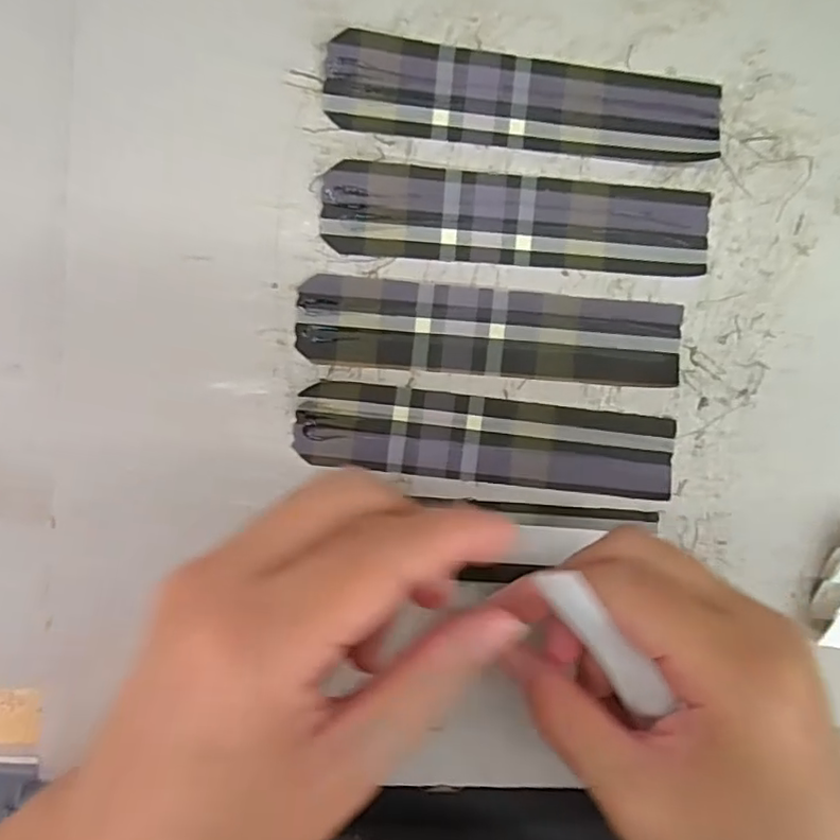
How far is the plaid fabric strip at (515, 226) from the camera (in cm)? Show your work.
Opposite edges: (323, 206), (709, 231)
True size ≈ 14.0 cm
Size in pixels = √((709 - 323)² + (231 - 206)²) = 387 px
Focal length ≈ 640 px
Depth = focal length · true size / size in pixels = 640 · 14.0 / 387 = 23.2 cm
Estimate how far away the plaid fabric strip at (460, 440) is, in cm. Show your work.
Opposite edges: (295, 418), (672, 461)
True size ≈ 14.1 cm
Size in pixels = √((672 - 295)² + (461 - 418)²) = 379 px
Depth = focal length · true size / size in pixels = 640 · 14.1 / 379 = 23.8 cm
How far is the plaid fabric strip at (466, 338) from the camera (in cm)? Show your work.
Opposite edges: (297, 316), (678, 345)
True size ≈ 14.1 cm
Size in pixels = √((678 - 297)² + (345 - 316)²) = 382 px
Depth = focal length · true size / size in pixels = 640 · 14.1 / 382 = 23.6 cm
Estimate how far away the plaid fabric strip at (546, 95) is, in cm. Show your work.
Opposite edges: (323, 76), (720, 126)
True size ≈ 14.3 cm
Size in pixels = √((720 - 323)² + (126 - 76)²) = 400 px
Depth = focal length · true size / size in pixels = 640 · 14.3 / 400 = 22.9 cm
